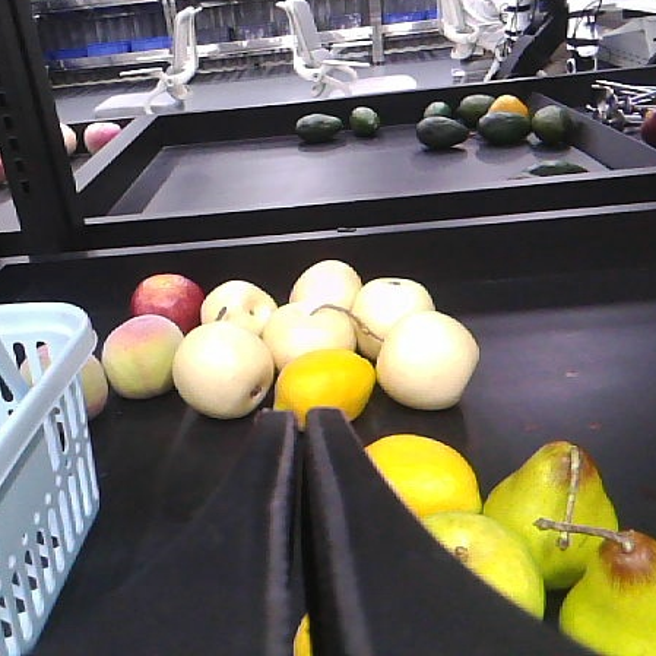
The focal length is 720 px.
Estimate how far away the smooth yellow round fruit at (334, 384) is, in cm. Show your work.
Real span ≈ 8.3 cm
Endpoints: (274, 393), (374, 379)
Span in the image = √((374 - 274)² + (393 - 379)²) = 101 px
Distance from the camera = focal length · real span / span in the image = 720 · 8.3 / 101 = 59.2 cm
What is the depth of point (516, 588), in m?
0.357
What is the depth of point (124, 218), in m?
0.939
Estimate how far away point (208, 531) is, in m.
0.080
